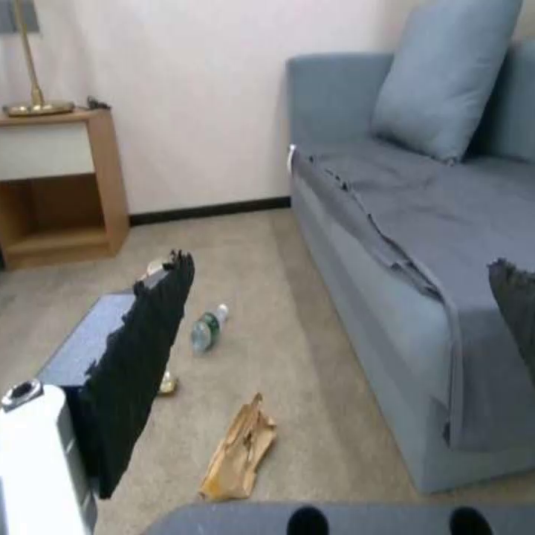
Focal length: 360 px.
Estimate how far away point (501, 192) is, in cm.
94.0
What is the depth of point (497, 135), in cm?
126.7
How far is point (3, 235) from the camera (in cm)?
140.3
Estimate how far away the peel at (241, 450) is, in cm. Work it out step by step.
True size ≈ 8.6 cm
Edges: (221, 441), (262, 459)
Size in pixels = √((262 - 221)² + (459 - 441)²) = 45 px
Depth = focal length × true size / size in pixels = 360 × 8.6 / 45 = 68.8 cm
